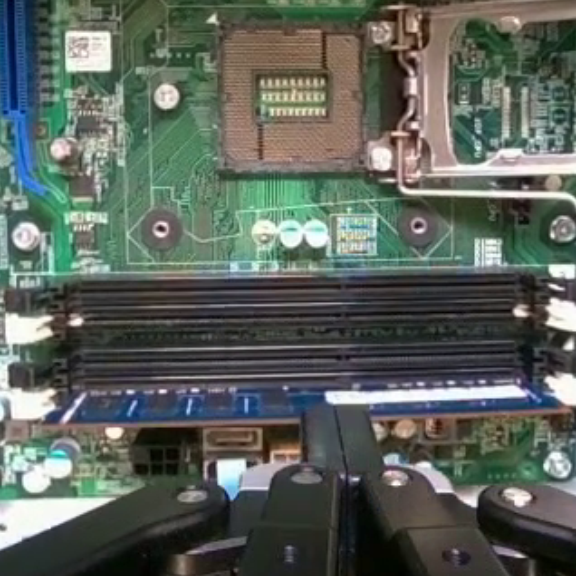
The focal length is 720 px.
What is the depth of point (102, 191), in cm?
20.6
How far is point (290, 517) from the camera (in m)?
0.100
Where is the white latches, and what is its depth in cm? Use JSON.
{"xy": [569, 388], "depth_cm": 19.6}
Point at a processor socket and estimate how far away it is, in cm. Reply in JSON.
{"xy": [294, 98], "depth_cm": 20.5}
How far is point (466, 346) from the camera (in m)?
0.208
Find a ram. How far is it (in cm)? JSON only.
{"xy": [174, 408], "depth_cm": 19.5}
